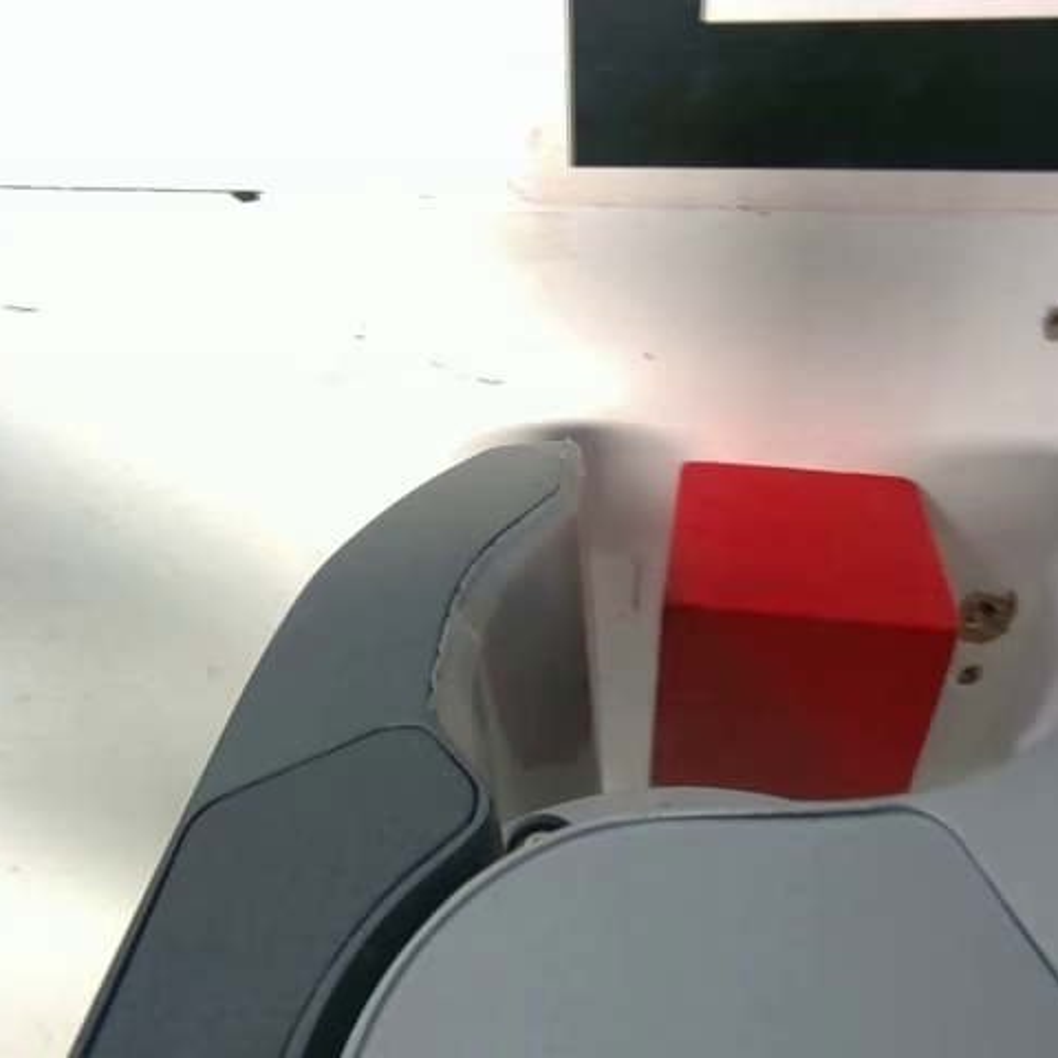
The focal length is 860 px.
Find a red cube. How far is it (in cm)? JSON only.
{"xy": [810, 607], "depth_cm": 11.7}
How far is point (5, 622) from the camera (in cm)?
20.0
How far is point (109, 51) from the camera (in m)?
0.126
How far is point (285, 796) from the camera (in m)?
0.073
